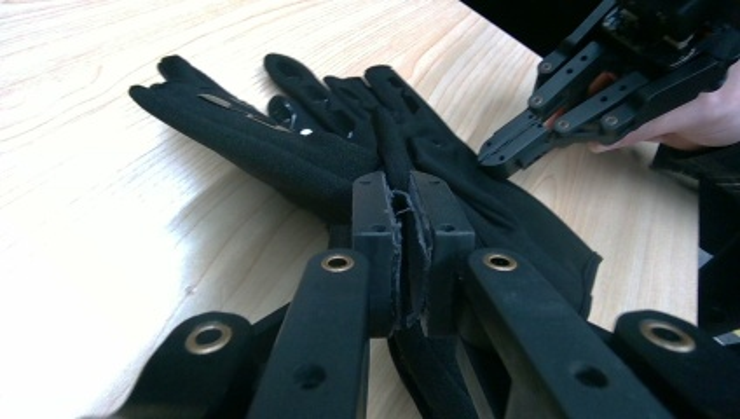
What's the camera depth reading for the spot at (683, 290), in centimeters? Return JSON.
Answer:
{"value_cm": 24.8}
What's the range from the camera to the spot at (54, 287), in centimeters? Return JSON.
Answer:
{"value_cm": 13.8}
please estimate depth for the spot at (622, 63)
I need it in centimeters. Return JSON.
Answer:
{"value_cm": 21.1}
